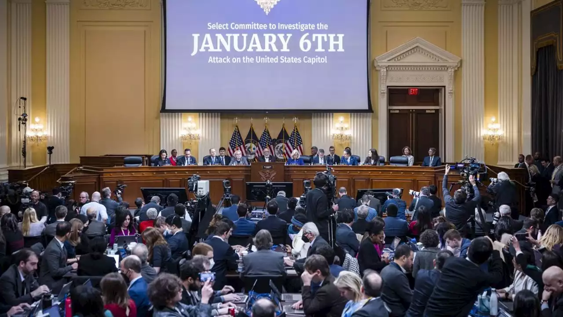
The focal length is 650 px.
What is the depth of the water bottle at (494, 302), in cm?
527.3
